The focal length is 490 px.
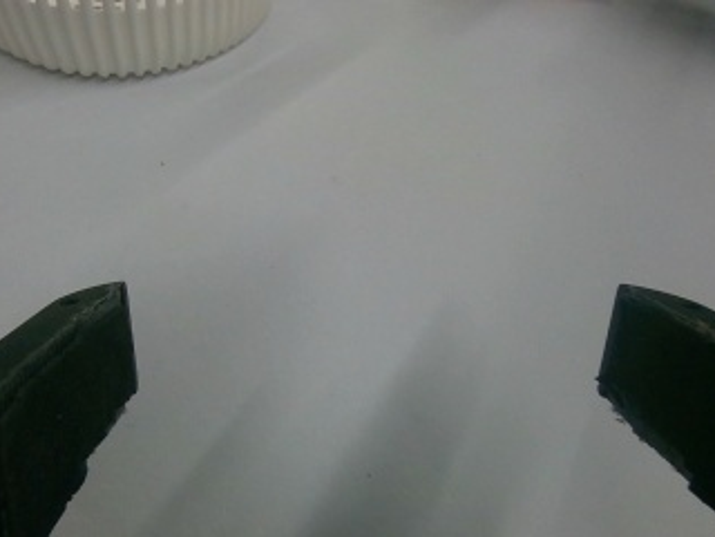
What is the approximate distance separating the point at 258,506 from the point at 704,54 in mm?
404

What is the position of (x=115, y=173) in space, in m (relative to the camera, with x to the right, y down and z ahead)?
(-0.089, -0.035, 0.172)

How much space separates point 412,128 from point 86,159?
139 millimetres

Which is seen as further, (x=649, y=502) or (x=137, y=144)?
(x=137, y=144)

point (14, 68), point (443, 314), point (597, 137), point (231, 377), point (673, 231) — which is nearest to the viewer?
point (231, 377)

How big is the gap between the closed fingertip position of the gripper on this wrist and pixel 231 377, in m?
0.051

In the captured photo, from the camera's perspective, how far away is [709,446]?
7.4 cm

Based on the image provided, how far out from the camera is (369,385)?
144mm

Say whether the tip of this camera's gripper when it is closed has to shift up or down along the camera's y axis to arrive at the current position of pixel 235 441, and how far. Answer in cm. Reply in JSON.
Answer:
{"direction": "down", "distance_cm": 3.9}

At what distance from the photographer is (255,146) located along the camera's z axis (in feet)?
0.643

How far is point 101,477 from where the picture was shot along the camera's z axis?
0.371 feet

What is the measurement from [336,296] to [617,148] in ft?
0.588

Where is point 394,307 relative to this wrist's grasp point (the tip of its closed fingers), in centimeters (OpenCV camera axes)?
(1.0, 0.7, 5.0)

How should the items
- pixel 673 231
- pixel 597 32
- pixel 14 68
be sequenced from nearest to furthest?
pixel 14 68, pixel 673 231, pixel 597 32

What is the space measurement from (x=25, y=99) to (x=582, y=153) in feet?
0.820

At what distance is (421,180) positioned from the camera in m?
0.205

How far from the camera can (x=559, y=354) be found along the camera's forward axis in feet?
0.544

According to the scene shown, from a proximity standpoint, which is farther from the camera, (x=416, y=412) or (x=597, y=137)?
(x=597, y=137)

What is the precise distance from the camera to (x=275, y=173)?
0.622 ft

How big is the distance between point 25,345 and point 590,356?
164 mm

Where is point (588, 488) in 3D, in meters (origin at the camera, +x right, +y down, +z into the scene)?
(0.065, 0.062, 0.140)

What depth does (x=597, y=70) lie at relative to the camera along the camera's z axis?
0.302 m

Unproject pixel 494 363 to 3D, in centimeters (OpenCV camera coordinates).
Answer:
(4.4, 3.0, 15.8)

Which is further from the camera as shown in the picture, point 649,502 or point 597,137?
point 597,137

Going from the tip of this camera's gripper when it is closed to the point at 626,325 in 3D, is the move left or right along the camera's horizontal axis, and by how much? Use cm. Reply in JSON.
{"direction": "right", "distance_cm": 4.5}

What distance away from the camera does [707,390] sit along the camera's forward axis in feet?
0.246

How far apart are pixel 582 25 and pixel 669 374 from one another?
33.1 cm
